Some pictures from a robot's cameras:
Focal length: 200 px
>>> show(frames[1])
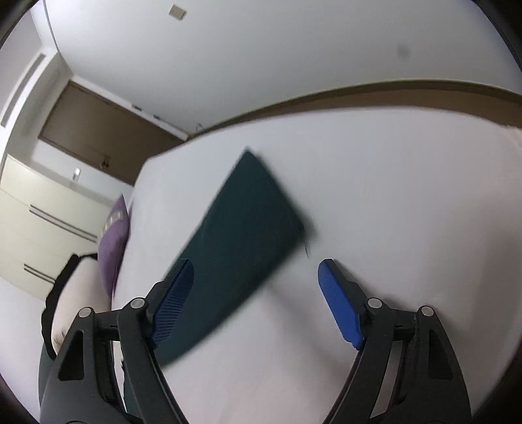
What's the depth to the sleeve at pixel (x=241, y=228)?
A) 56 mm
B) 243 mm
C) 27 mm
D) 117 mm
B) 243 mm
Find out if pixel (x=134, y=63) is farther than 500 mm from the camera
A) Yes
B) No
A) Yes
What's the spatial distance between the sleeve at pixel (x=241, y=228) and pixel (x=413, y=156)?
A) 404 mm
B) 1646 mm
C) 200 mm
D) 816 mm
C) 200 mm
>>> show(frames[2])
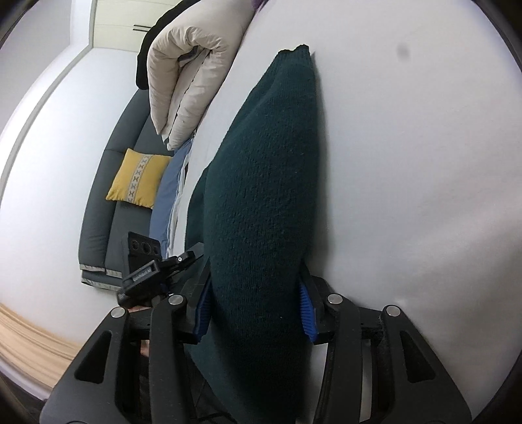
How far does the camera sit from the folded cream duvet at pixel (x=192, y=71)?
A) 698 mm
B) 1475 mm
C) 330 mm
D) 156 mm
A) 698 mm
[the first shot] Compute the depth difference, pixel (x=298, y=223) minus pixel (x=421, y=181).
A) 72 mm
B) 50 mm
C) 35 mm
A) 72 mm
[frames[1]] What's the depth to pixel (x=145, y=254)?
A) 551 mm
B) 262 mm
A) 551 mm
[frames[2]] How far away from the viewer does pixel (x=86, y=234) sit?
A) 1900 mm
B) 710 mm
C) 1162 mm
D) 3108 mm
C) 1162 mm
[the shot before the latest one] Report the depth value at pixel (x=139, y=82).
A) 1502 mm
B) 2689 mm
A) 1502 mm
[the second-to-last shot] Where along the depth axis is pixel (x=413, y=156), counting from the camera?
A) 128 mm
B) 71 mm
A) 128 mm
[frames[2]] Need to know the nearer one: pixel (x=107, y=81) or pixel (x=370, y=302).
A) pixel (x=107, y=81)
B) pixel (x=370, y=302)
B) pixel (x=370, y=302)
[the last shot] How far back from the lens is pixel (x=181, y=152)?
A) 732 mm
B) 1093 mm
B) 1093 mm
